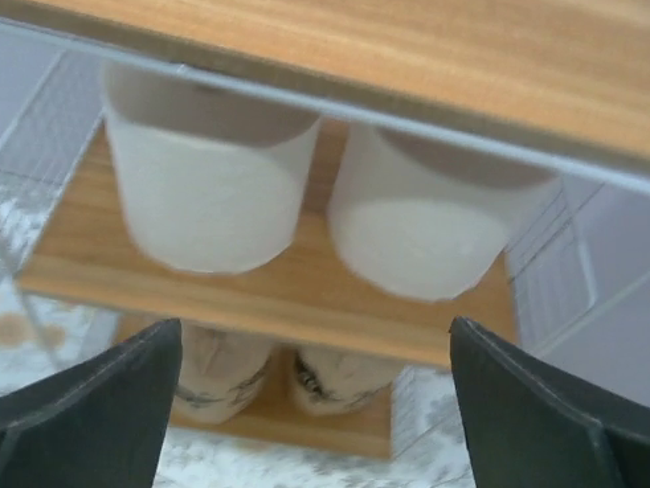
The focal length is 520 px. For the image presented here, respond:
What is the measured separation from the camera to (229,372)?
1.319ft

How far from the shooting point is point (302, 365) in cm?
45.6

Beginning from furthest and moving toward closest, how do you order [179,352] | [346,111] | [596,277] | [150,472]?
[596,277] → [346,111] → [179,352] → [150,472]

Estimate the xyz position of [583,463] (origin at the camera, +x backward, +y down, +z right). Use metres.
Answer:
(-0.074, 0.032, 0.038)

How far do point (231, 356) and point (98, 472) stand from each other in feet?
1.043

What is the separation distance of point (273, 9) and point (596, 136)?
117 mm

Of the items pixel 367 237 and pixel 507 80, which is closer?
pixel 507 80

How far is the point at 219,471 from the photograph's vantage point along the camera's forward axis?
471 mm

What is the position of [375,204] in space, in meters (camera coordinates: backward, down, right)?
(-0.277, -0.021, 0.027)

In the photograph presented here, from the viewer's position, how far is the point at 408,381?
56.3 centimetres

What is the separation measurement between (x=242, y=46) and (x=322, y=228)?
18.7 centimetres

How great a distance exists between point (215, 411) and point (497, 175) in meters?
0.330

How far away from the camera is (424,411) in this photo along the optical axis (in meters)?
0.548

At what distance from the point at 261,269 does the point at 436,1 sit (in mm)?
173

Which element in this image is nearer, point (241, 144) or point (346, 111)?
point (346, 111)

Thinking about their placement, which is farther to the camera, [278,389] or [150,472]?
[278,389]

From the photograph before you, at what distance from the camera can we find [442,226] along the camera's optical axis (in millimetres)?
265

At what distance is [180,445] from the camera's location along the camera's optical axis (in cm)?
47.6

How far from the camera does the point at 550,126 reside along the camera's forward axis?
0.174 meters

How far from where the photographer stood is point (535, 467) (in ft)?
0.295

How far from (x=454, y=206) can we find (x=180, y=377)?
260 mm

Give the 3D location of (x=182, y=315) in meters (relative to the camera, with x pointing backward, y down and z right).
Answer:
(-0.286, 0.040, -0.079)

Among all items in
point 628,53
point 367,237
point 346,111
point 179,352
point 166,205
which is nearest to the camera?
point 179,352
